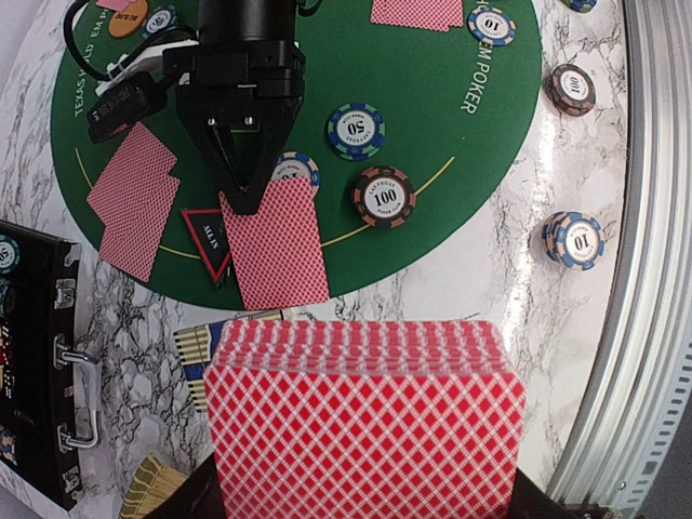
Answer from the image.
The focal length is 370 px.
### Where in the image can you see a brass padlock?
No brass padlock in view, so I can't say.

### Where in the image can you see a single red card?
<276, 243>

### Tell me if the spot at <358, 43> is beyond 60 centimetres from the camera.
no

